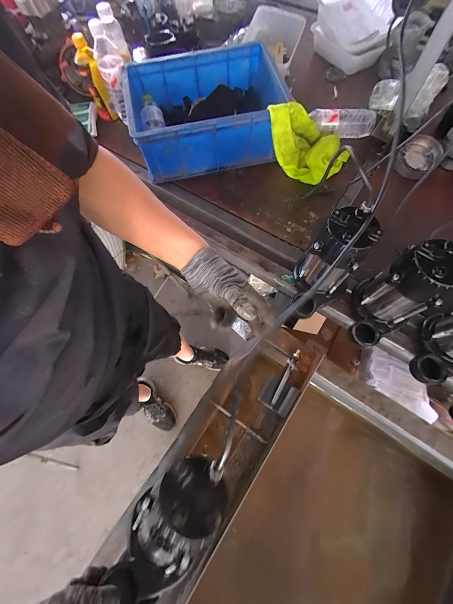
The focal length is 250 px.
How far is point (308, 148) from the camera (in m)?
0.586
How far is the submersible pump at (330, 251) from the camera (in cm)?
48.5
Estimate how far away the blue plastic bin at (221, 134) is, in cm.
71.4
